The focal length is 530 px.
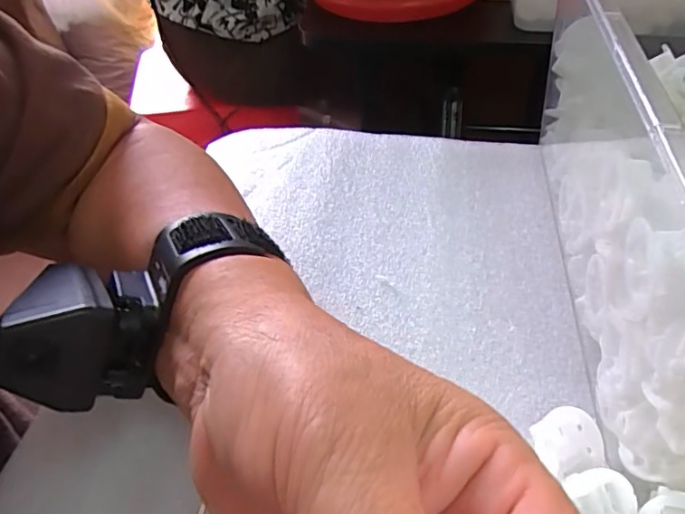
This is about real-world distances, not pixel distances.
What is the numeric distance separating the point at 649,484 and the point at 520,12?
18.86 inches

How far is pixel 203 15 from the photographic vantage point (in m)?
0.826

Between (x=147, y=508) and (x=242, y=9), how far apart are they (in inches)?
29.71

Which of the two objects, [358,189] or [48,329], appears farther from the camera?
[358,189]

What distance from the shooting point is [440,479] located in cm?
11.7

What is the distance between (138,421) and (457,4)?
19.30 inches

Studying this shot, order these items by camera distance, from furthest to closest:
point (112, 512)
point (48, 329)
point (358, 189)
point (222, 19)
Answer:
point (222, 19) → point (358, 189) → point (112, 512) → point (48, 329)

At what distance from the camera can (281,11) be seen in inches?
32.67

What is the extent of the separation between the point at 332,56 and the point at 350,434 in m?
0.761

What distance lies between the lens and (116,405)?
253 millimetres

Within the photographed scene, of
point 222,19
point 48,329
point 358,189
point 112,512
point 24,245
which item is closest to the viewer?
point 48,329

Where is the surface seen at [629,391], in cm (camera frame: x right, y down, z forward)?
(11.2, 5.2, 20.0)

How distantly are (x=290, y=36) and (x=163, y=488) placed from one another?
0.748 m

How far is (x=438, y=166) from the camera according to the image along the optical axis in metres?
0.366

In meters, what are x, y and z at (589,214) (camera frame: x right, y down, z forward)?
(0.121, -0.021, 0.248)

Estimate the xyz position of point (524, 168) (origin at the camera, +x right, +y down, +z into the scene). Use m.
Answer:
(0.127, -0.062, 0.358)

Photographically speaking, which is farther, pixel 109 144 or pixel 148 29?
pixel 148 29

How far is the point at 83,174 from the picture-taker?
271 millimetres

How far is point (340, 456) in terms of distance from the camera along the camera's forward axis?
10.8 centimetres

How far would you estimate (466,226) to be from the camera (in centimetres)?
32.5

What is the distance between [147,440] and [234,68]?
0.742 m

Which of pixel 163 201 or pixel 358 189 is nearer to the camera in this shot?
pixel 163 201

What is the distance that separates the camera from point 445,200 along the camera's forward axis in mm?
343
